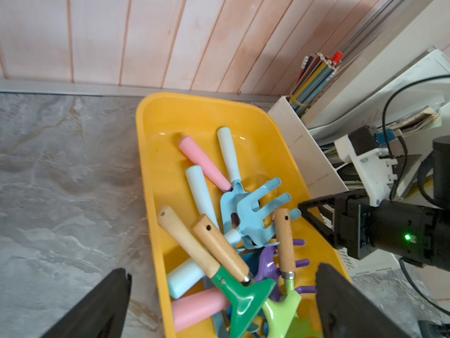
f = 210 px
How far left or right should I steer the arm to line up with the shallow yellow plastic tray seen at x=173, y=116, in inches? 2.7 inches to the left
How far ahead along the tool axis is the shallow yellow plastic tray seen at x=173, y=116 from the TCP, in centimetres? roughly 23.1 centimetres
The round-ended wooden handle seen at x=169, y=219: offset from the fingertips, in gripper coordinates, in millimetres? 56 millimetres to the left, 73 millimetres down, 110 millimetres forward
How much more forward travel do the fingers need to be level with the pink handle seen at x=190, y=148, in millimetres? roughly 217 millimetres
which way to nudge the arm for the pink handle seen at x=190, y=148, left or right left
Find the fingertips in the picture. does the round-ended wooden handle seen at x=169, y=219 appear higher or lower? higher
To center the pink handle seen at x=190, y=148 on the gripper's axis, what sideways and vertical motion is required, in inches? 1.8 inches to the left, 1.8 inches down
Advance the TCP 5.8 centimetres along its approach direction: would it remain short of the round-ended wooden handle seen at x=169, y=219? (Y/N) Y
